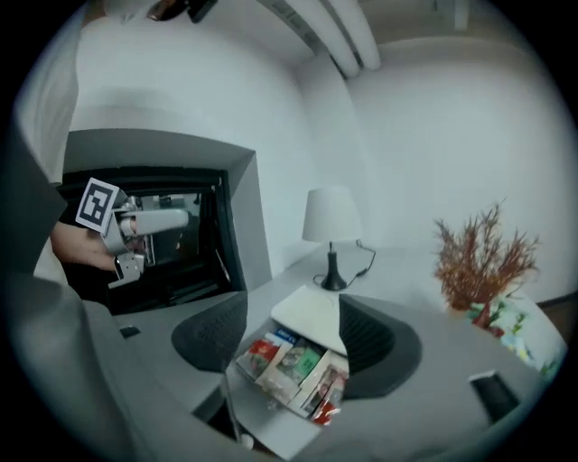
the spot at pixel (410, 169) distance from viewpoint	63.5 cm
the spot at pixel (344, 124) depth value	80.4 cm
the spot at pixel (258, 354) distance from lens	19.8 cm
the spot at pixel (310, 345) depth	20.6 cm
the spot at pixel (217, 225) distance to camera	74.8 cm
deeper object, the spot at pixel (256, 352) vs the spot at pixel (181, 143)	the spot at pixel (181, 143)
